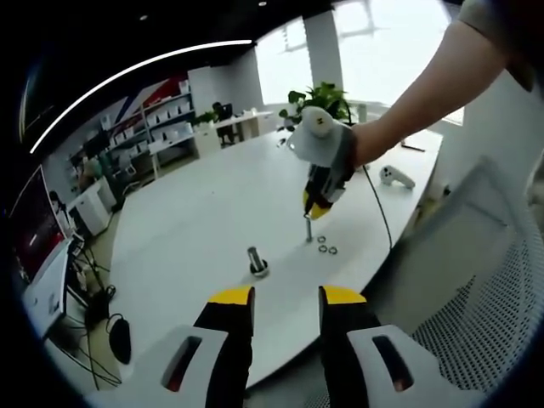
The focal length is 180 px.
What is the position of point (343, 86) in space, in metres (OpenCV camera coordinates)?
(0.934, -1.868, 2.219)

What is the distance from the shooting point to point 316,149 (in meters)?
0.225

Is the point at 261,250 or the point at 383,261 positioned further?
the point at 261,250

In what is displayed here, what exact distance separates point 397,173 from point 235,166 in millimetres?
712

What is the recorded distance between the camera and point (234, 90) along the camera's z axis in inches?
180.21

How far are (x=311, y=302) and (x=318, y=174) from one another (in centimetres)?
22.6

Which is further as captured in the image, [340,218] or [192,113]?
[192,113]

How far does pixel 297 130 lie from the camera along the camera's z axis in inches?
9.13

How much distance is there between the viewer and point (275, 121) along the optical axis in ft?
11.214

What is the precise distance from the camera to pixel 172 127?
13.541 feet

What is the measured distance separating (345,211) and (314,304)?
0.271m

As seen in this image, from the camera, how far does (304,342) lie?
0.219 m

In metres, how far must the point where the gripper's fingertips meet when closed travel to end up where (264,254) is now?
0.266

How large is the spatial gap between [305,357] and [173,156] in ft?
18.034

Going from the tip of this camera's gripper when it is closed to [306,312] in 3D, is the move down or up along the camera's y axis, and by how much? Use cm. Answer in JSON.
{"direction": "down", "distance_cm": 12.6}

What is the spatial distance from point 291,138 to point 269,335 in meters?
0.306

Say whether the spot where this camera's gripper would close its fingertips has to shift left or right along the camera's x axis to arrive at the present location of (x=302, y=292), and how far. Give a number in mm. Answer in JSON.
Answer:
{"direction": "right", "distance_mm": 36}

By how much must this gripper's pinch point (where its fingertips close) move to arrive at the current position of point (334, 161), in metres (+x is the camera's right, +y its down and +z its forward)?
(0.074, -0.114, 0.116)

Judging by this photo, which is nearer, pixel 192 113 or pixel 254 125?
pixel 254 125

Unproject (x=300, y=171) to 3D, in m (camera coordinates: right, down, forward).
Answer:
(0.068, -0.142, 0.701)

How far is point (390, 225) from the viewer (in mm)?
392

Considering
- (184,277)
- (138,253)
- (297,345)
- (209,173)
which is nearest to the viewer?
(297,345)

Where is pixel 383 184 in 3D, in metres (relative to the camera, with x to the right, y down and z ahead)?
(0.343, -0.076, 0.545)

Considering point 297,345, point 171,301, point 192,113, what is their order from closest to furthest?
point 297,345 → point 171,301 → point 192,113

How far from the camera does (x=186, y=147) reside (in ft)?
14.556

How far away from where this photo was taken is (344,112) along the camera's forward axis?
941 millimetres

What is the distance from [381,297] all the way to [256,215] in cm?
37.7
